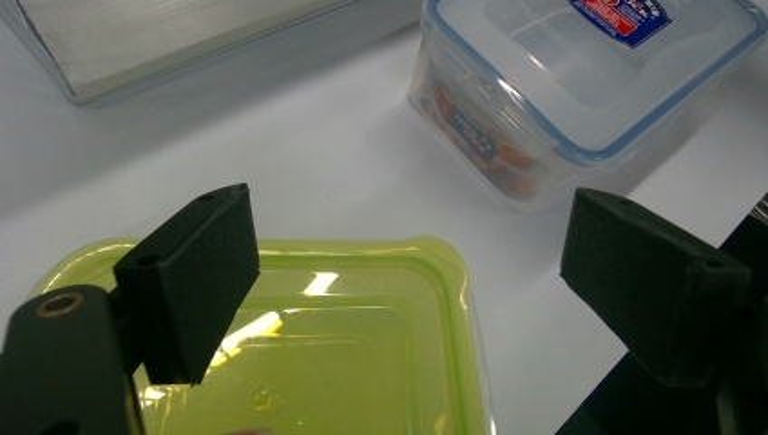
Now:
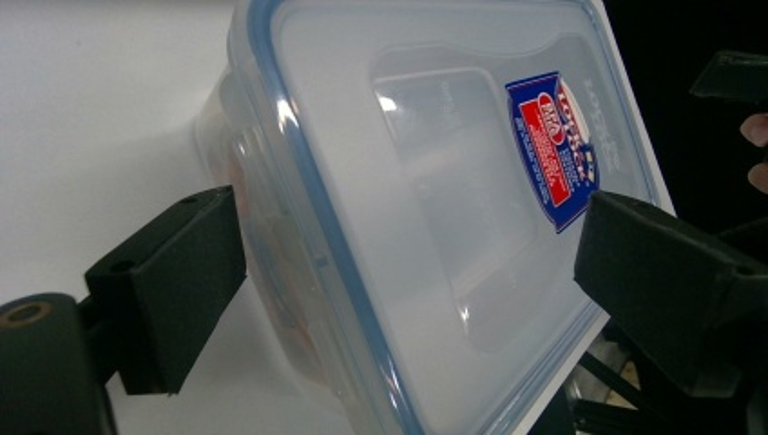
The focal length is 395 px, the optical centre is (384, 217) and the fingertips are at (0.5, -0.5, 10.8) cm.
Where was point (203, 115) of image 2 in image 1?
[412, 85]
